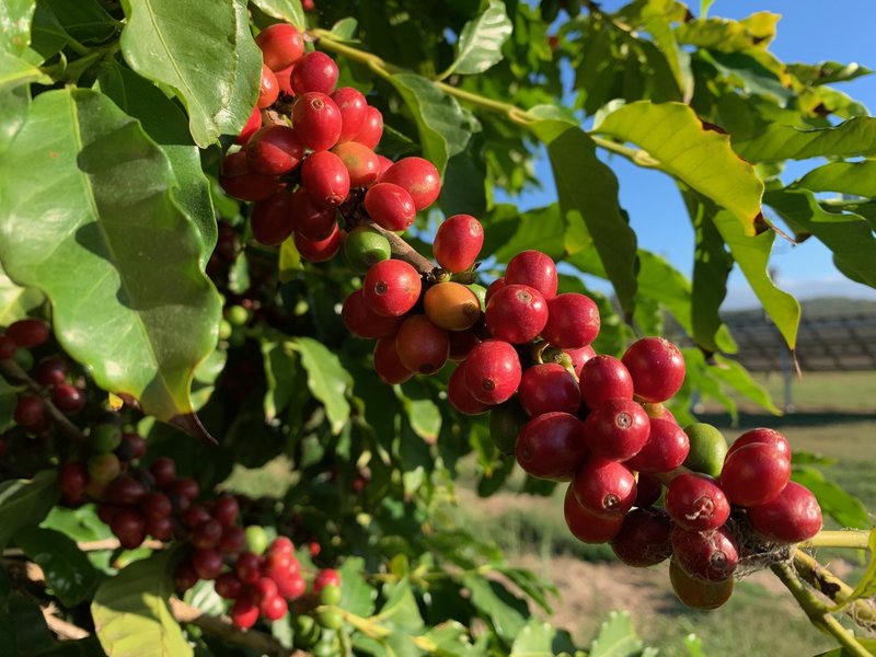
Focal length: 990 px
Input: Work out whether point (507,419) or the red coffee cherry at (787,516) is the more distant one. Tell me briefly.
Output: Point (507,419) is the farther one.
Input: What distance separates point (84,114) from the camera (centimetres)? Tell me briefly.
Output: It's 22.4 cm away.
Input: camera to point (103,170) distance pls
In centimetres, please. Tell me briefly.
Output: Depth: 22.2 cm.
